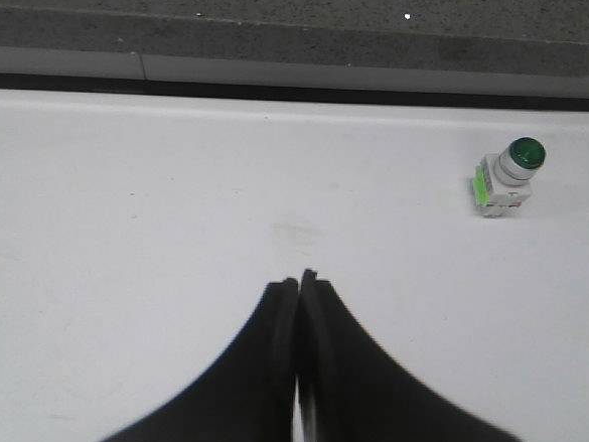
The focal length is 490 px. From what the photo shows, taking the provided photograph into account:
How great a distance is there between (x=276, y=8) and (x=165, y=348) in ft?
0.84

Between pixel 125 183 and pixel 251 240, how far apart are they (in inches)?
4.35

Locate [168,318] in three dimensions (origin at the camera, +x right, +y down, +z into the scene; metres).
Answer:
(-0.089, 0.069, 0.356)

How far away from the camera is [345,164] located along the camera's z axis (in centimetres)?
42.6

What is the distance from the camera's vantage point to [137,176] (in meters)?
0.40

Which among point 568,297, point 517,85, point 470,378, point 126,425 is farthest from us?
point 517,85

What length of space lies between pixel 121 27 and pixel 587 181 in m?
0.41

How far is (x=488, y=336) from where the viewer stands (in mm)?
378

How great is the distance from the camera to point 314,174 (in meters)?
0.42

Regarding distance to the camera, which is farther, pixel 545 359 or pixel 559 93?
pixel 559 93

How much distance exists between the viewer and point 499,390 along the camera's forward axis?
0.36 metres

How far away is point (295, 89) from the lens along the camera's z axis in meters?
0.46

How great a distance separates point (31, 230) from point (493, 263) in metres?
0.36

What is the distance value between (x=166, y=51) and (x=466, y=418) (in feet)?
1.20

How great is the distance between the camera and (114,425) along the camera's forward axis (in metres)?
0.33

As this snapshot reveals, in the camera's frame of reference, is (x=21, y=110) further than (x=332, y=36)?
Yes

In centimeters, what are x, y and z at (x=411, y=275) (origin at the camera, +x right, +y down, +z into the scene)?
(9.2, 4.3, 39.1)

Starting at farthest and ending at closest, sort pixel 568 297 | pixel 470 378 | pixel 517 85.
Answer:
pixel 517 85, pixel 568 297, pixel 470 378

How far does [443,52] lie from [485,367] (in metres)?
0.24

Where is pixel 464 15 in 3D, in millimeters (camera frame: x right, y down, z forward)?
(132, -159, 378)

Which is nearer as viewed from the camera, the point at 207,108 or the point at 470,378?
the point at 470,378

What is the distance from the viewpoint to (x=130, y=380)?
13.24 inches

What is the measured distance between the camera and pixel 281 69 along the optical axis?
41.2 centimetres
